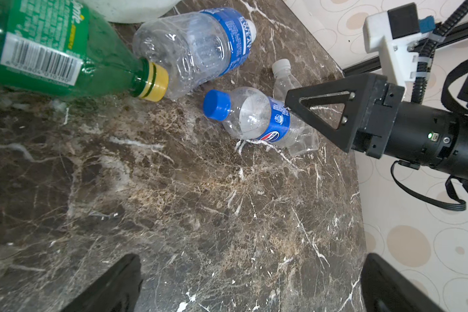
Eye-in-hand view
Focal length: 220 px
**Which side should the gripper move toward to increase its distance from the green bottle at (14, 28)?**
right

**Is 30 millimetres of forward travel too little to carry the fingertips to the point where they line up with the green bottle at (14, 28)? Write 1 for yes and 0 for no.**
1

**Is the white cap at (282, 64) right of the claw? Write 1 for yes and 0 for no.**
1

